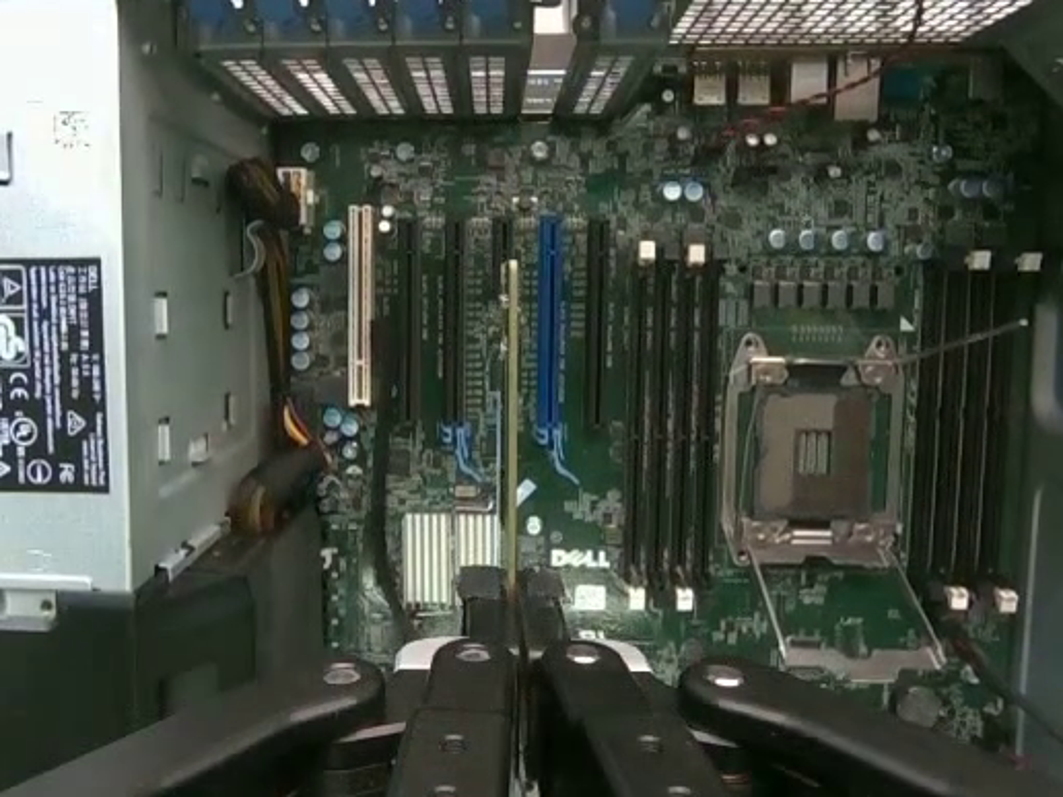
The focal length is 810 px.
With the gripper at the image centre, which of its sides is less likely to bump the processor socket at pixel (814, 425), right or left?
Left.
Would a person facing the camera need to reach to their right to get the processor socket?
No.
